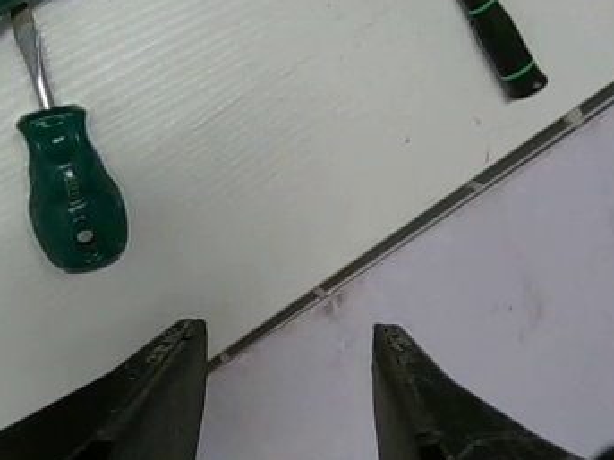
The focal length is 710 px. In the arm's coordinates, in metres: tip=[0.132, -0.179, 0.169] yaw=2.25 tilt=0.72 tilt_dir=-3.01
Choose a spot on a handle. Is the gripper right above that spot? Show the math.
Handle: at (77, 206)
Where the gripper would land: (141, 201)
Gap right in the image ~ -0.028 m
Gap up in the image ~ 0.006 m
Image right, in the arm's axes = (cos(yaw), sin(yaw)) = (cos(2.25), sin(2.25)) = (-0.628, 0.778)
Image up, in the arm's axes = (-sin(yaw), cos(yaw)) = (-0.778, -0.628)
Move = gap right * image right + gap up * image up = -0.028 * (-0.628, 0.778) + 0.006 * (-0.778, -0.628) = (0.013, -0.026) m
Target = tip + move = (0.132, -0.179) + (0.013, -0.026) = (0.145, -0.205) m
Distance to move = sqrt(0.013**2 + (-0.026)**2) = 0.029 m
Lined up (within 0.02 m)? 0.029 >= 0.02, so no
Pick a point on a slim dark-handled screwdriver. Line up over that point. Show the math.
Slim dark-handled screwdriver: at (498, 36)
Where the gripper would land: (141, 201)
Gap right in the image ~ 0.161 m
Gap up in the image ~ 0.066 m
Image right, in the arm's axes = (cos(yaw), sin(yaw)) = (cos(2.25), sin(2.25)) = (-0.628, 0.778)
Image up, in the arm's axes = (-sin(yaw), cos(yaw)) = (-0.778, -0.628)
Move = gap right * image right + gap up * image up = 0.161 * (-0.628, 0.778) + 0.066 * (-0.778, -0.628) = (-0.152, 0.084) m
Target = tip + move = (0.132, -0.179) + (-0.152, 0.084) = (-0.020, -0.095) m
Distance to move = sqrt((-0.152)**2 + 0.084**2) = 0.174 m
Lined up before moving (within 0.02 m)? 0.174 >= 0.02, so no
